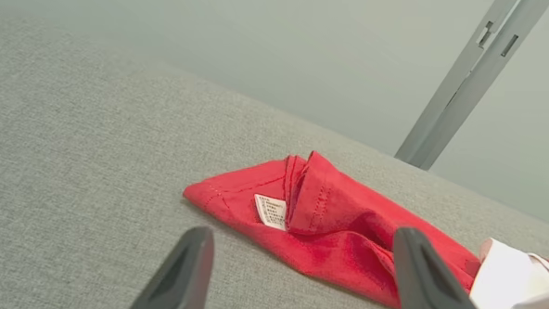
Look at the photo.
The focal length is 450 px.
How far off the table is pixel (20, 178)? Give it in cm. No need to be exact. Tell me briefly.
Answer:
It's 0 cm up.
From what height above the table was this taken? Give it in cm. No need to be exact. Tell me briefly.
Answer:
It's 19 cm up.
